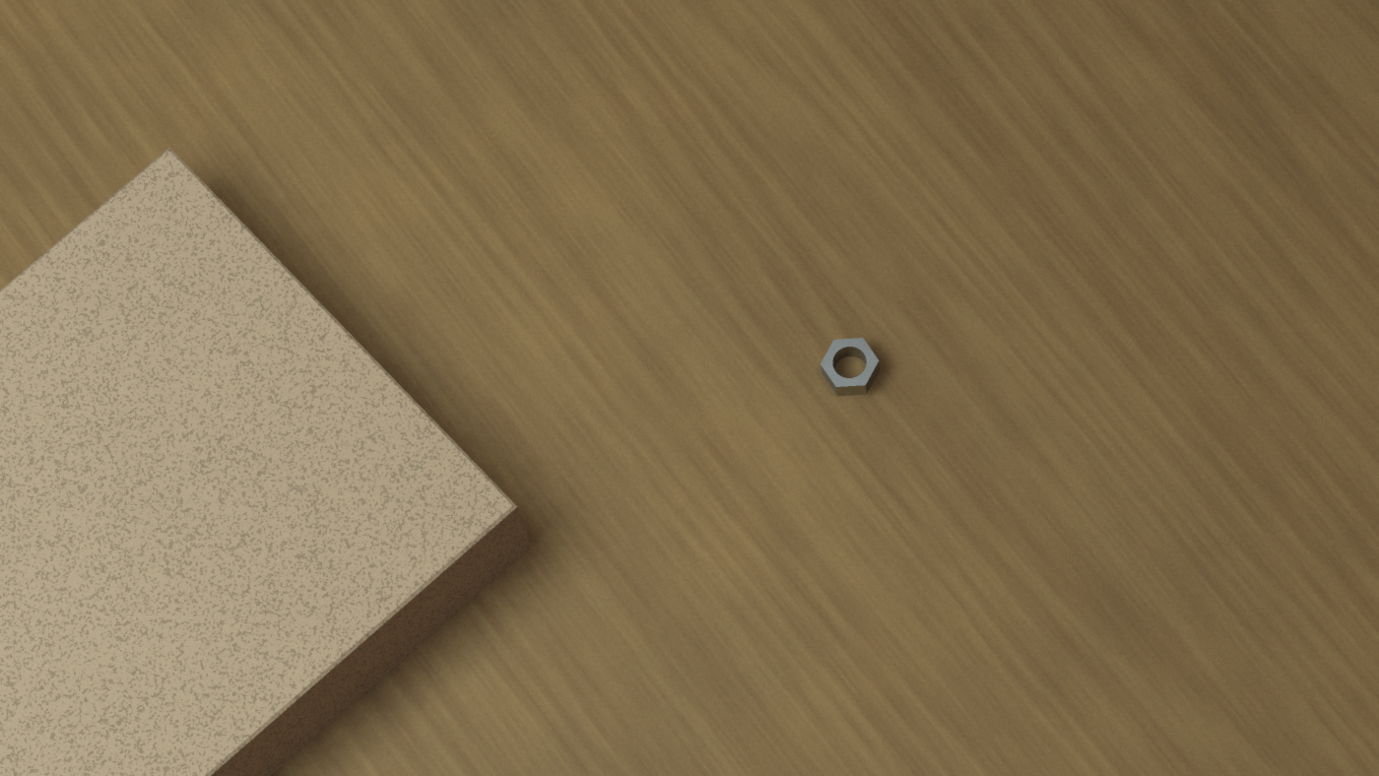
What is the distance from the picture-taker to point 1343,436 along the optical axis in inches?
47.92

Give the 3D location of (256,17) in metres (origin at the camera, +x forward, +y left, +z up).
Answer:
(1.283, 0.114, 0.098)

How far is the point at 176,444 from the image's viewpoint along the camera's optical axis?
120.8cm

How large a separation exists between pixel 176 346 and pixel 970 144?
210 millimetres

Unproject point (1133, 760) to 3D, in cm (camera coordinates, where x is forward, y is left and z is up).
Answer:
(119.2, -10.8, -9.1)

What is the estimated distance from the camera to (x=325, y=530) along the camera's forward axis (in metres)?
1.196

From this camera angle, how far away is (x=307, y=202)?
126.3cm

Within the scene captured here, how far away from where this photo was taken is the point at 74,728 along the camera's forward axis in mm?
1183

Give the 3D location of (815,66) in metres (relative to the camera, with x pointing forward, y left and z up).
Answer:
(1.265, -0.033, 0.083)

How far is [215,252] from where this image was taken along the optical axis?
4.020ft

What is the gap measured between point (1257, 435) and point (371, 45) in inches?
10.00

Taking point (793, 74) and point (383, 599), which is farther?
point (793, 74)

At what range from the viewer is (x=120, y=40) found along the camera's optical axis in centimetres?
128.4

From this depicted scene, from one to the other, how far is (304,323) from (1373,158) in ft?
0.903

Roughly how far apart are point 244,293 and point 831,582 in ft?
0.537

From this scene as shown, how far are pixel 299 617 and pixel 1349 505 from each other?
261 mm

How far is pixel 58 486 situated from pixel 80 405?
0.022 meters

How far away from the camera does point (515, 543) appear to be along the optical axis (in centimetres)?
121.3

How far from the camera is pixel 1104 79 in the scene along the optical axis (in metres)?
1.257
